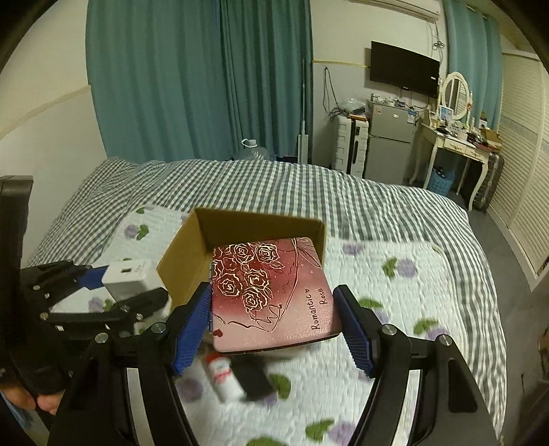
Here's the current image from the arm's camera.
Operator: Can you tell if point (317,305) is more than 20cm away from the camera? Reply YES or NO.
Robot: NO
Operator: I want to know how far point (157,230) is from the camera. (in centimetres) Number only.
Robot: 45.3
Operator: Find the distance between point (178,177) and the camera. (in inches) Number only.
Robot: 24.0
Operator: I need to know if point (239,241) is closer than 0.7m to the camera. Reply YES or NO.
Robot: YES
